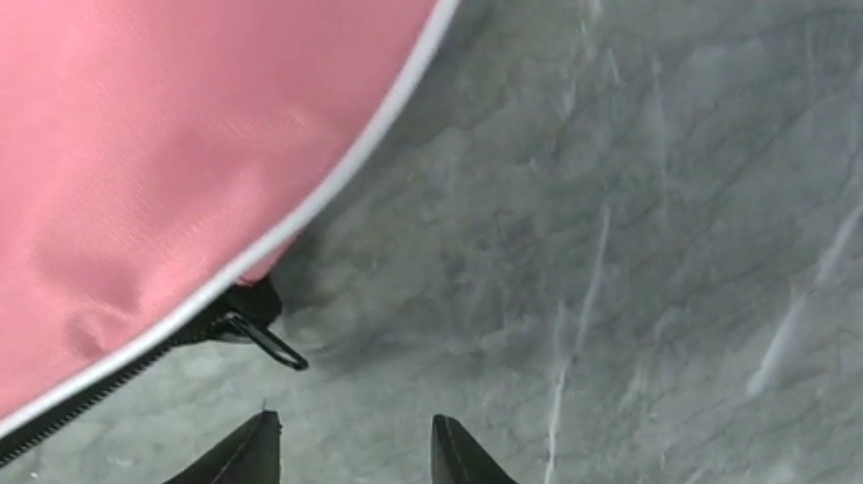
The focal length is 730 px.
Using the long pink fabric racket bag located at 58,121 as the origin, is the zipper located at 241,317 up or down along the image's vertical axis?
down

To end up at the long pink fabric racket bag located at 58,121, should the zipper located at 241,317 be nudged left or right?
left

